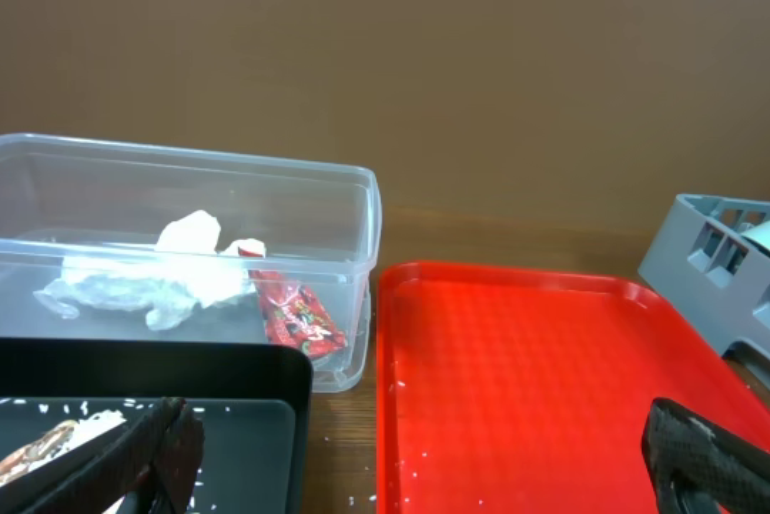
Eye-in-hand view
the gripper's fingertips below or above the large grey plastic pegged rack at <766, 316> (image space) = below
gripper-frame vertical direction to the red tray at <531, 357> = down
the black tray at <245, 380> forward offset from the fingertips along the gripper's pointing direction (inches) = 6.5
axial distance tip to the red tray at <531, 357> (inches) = 9.6
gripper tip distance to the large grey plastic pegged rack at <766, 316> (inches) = 16.5
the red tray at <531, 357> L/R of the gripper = right
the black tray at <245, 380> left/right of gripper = left
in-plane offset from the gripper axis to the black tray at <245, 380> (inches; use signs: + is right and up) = -4.6, -5.2
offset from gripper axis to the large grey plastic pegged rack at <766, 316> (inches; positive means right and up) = 11.6, -5.7
